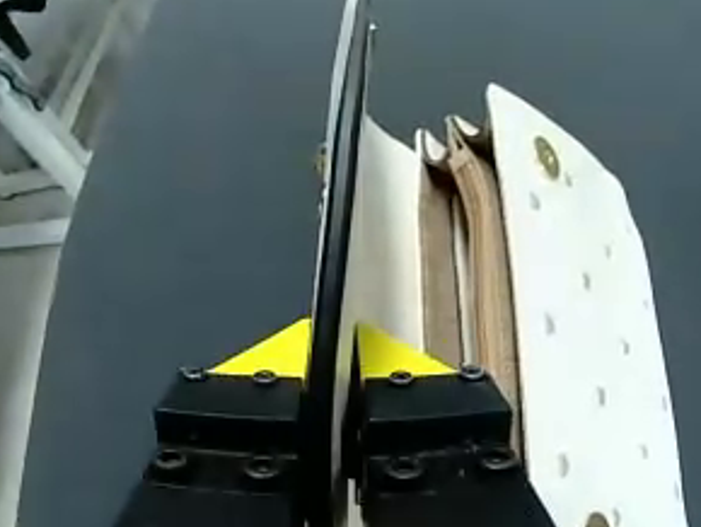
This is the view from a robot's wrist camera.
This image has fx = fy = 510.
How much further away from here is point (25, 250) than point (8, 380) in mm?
about 231 millimeters
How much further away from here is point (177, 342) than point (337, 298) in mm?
about 219 millimeters
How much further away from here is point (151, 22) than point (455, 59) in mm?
about 137 millimeters
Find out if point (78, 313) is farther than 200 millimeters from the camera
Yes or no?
yes
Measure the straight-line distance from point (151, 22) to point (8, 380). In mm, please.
about 1232 millimeters
